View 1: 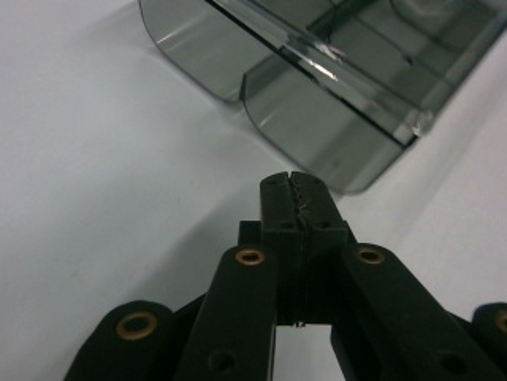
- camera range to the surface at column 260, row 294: 0.060m
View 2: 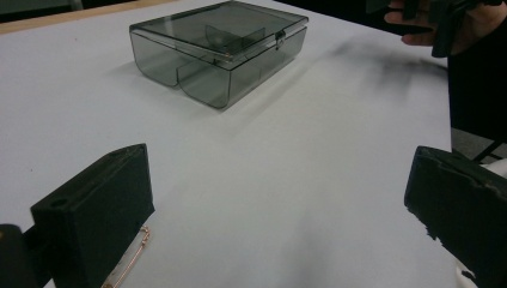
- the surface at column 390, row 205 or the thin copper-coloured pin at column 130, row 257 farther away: the surface at column 390, row 205
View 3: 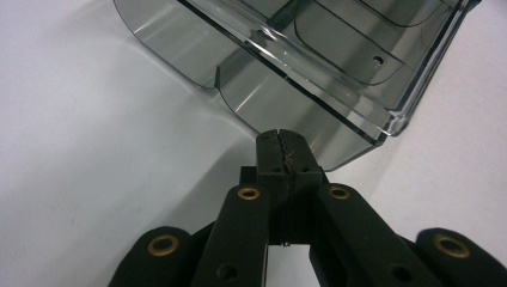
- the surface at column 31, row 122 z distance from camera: 0.107m
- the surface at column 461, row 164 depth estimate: 0.135m
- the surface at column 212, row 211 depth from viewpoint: 0.106m
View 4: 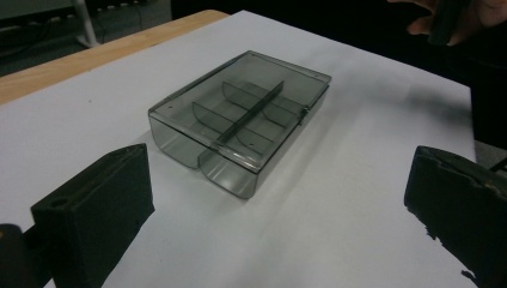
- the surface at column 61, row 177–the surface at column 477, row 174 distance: 0.293m
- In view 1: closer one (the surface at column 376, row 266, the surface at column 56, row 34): the surface at column 376, row 266
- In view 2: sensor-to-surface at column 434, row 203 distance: 0.077m
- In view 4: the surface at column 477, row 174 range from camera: 0.066m
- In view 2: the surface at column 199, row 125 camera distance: 0.232m
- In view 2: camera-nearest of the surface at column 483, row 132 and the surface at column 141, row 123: the surface at column 141, row 123
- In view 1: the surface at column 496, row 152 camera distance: 0.161m
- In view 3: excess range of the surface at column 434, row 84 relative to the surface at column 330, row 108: 0.031m
